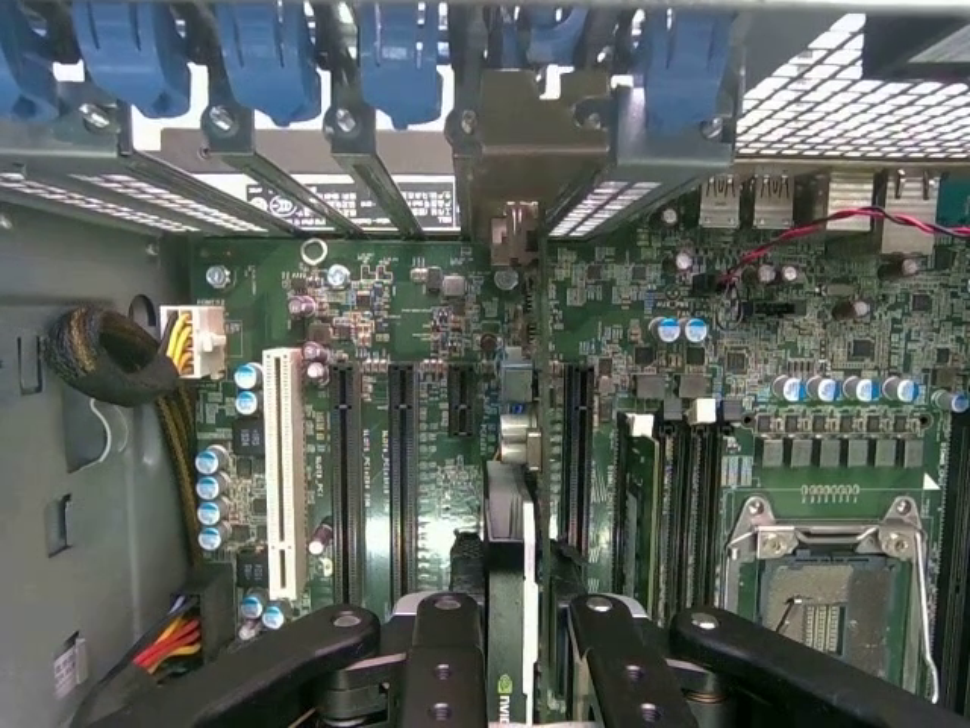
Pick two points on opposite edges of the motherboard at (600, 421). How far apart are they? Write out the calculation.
True size ≈ 27.4 cm
Endpoints: (204, 382), (954, 457)
Size in the image = √((954 - 204)² + (457 - 382)²) = 754 px
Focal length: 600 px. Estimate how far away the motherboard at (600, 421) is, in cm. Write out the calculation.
Depth = focal length × true size / size in the image = 600 × 27.4 / 754 = 21.8 cm
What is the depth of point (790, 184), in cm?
19.1
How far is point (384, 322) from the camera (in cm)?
21.0
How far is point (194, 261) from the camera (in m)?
0.205
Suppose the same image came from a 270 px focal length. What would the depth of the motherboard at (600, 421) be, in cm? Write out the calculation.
Depth = focal length × true size / size in the image = 270 × 27.4 / 754 = 9.8 cm
